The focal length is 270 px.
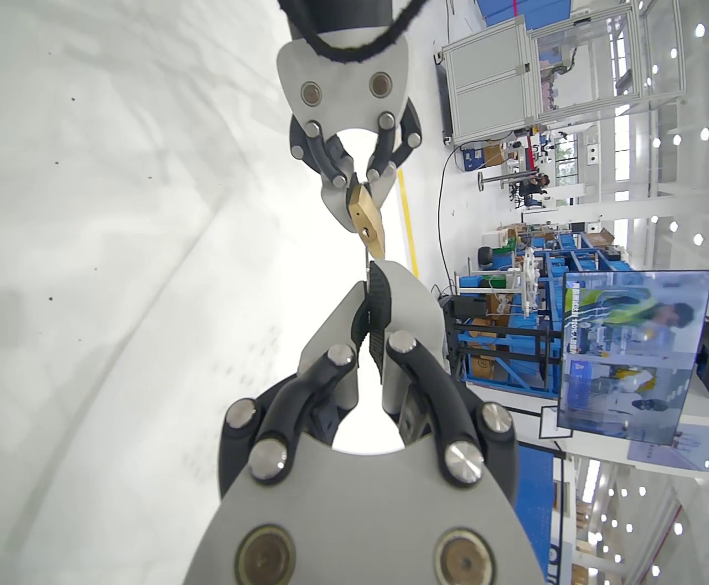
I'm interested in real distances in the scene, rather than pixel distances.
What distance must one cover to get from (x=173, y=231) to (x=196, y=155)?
7.0 centimetres

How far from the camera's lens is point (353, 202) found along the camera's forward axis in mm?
181

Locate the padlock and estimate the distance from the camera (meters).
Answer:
(368, 225), 0.187 meters

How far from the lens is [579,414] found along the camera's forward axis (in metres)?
2.02

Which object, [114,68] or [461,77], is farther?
[461,77]

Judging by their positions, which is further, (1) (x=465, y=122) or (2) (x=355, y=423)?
(1) (x=465, y=122)

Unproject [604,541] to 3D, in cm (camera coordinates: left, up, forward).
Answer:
(-484.6, -513.0, 440.3)

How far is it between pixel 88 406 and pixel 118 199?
0.14 m

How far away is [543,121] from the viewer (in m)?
2.28

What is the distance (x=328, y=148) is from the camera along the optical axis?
17.7cm

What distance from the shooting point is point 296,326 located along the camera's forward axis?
11.75 inches

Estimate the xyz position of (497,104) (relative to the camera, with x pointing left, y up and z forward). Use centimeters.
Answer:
(-135.1, 170.2, 244.0)

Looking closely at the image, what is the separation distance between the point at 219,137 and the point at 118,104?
0.08m

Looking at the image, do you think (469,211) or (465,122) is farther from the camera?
(469,211)

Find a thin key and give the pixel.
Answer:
(365,260)

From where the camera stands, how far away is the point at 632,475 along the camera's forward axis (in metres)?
4.21

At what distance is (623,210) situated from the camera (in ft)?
17.31

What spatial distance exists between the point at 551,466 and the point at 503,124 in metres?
3.51

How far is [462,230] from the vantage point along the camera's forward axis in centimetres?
333.7
